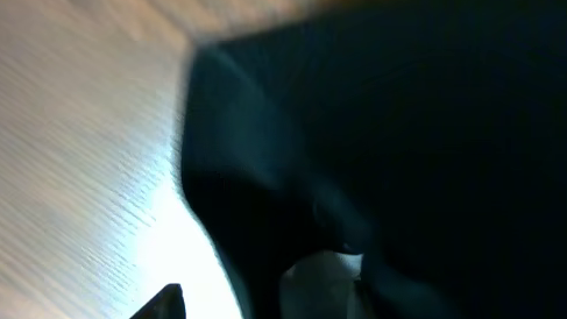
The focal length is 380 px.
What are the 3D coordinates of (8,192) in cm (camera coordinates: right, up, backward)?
(-16.4, -2.0, -21.5)

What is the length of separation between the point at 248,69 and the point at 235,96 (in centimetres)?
1.3

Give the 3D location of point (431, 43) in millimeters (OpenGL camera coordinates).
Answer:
(55, 43, -146)

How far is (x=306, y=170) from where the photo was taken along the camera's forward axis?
0.17m

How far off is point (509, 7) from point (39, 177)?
238 mm

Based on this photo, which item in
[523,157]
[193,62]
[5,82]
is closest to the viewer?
[523,157]

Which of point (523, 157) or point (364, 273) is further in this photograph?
point (364, 273)

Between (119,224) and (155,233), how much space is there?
2.2 centimetres

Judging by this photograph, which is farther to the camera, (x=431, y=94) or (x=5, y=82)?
(x=5, y=82)

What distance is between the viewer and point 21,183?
0.21 meters

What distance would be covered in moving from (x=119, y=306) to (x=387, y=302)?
0.502 ft

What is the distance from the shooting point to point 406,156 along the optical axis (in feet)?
0.52

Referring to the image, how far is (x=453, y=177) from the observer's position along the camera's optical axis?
15.5 cm

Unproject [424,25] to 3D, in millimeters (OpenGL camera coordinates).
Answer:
(52, 50, -145)

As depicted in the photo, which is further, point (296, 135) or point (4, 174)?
point (4, 174)

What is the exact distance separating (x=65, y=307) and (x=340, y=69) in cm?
21.8

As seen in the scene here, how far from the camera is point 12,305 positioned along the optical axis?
23.9cm

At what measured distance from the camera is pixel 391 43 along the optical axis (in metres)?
0.15

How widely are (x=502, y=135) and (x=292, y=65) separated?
8.6 cm

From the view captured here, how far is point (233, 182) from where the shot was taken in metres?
0.18

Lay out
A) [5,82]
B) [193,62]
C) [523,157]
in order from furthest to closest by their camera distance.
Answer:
1. [5,82]
2. [193,62]
3. [523,157]

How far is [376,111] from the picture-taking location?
0.513 feet

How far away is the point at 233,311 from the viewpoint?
197 mm
